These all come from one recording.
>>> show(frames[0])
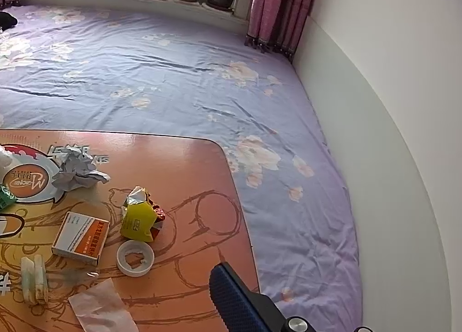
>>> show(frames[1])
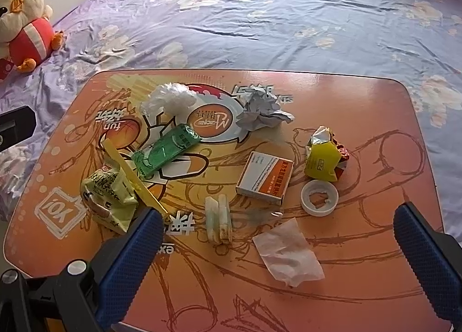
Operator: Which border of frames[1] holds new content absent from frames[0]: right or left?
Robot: Left
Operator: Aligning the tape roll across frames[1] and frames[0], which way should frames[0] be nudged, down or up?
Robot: Up
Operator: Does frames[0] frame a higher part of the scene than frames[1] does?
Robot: Yes
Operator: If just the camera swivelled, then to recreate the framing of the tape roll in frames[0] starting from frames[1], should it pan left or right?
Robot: Right
